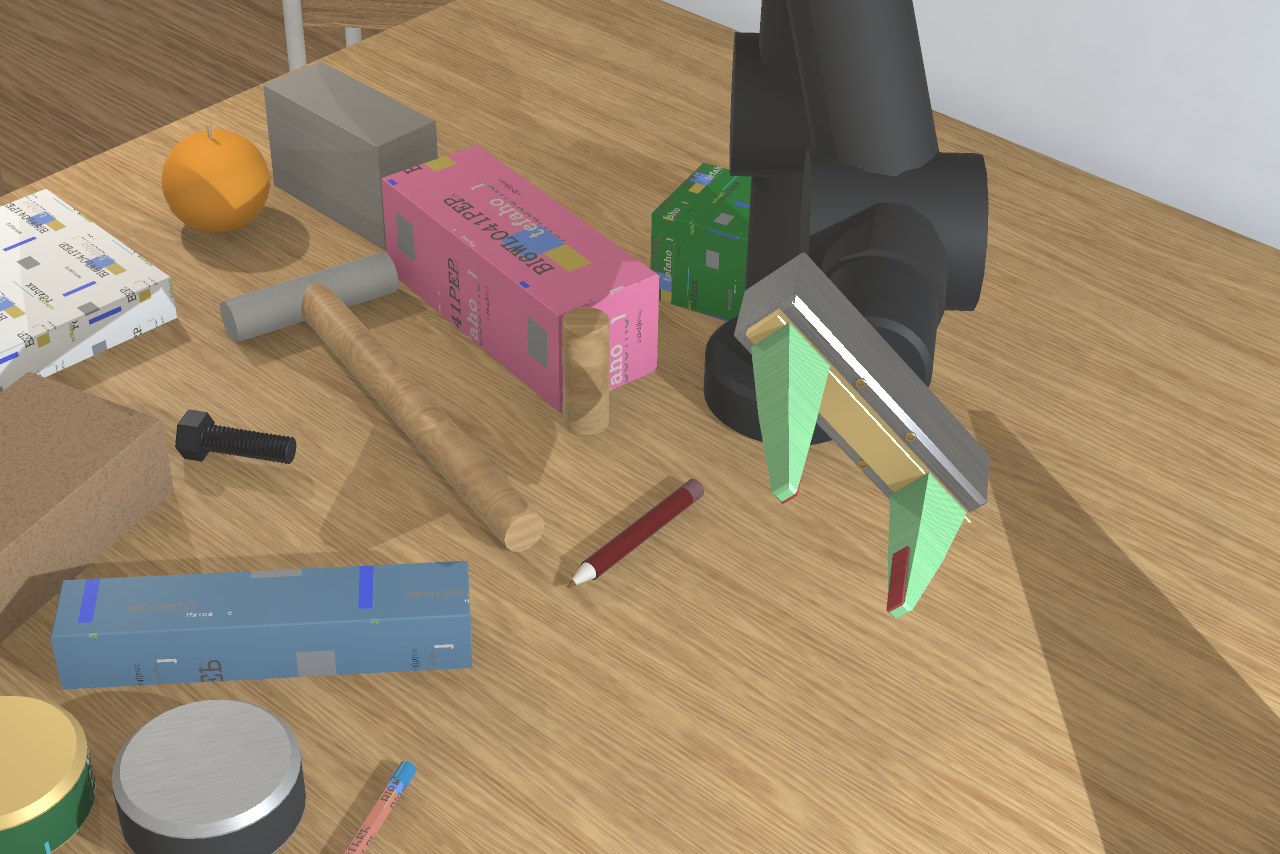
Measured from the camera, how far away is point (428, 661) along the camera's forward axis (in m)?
1.000

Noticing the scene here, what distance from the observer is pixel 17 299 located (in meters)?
1.212

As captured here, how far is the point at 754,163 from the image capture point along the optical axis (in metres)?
1.057

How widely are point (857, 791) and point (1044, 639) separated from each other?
0.493ft

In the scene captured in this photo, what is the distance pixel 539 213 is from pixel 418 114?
0.453 feet

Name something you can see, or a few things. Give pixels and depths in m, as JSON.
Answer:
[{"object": "can", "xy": [210, 781], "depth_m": 0.896}, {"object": "cylinder", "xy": [586, 370], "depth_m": 1.131}]

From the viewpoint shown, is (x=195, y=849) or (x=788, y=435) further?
(x=195, y=849)

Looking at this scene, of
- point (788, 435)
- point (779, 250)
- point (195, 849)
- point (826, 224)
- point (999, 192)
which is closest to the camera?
point (788, 435)

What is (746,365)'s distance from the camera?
45.66 inches

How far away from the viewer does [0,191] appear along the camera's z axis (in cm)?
281.0

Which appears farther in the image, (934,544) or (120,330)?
(120,330)

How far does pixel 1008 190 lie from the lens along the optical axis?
1393 millimetres

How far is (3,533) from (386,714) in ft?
0.713

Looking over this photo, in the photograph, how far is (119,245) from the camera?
49.69 inches

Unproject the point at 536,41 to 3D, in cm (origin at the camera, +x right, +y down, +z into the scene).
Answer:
(-8.2, -30.4, 156.6)

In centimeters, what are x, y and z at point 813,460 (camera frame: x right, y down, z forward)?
(10.0, 1.9, 114.6)

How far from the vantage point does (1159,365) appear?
1.227 metres

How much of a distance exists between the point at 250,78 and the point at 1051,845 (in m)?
2.712
